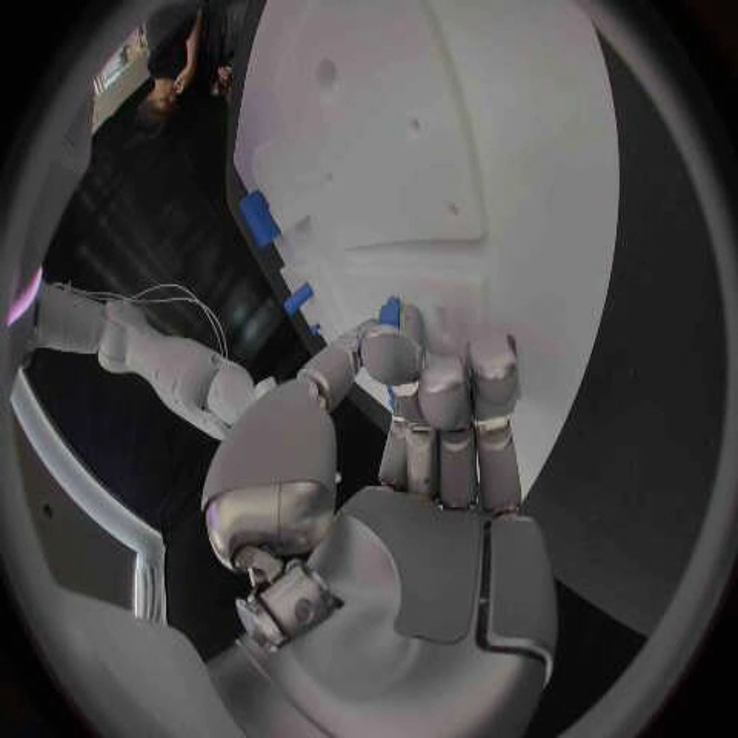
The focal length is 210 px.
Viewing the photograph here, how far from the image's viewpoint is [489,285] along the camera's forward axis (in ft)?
0.29

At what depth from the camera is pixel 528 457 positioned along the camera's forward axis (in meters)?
0.13

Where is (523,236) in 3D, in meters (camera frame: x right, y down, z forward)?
(0.058, -0.041, 0.062)

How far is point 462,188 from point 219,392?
1.180 ft

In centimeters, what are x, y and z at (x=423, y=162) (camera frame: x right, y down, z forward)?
(2.0, -6.6, 6.7)

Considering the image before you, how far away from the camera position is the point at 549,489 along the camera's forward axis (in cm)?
13.2

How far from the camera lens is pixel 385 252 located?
0.427ft

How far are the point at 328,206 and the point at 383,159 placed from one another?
6.7 centimetres

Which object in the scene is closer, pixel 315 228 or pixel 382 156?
pixel 382 156

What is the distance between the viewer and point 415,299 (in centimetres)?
12.3

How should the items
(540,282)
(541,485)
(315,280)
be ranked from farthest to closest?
(315,280) → (541,485) → (540,282)

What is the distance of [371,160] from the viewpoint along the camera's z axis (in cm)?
8.3

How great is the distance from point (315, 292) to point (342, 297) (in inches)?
2.14

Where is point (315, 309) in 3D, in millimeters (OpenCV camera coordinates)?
(-79, -68, 284)

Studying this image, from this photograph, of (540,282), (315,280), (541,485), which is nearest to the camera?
(540,282)

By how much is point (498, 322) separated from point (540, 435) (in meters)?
0.07

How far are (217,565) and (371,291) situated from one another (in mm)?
1436

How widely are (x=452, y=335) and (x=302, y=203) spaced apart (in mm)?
156

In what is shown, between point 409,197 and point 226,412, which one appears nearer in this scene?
point 409,197

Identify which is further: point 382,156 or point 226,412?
point 226,412

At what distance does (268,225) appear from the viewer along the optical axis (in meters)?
0.23

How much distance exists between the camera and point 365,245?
0.422 ft

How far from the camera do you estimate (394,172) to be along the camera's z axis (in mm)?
79
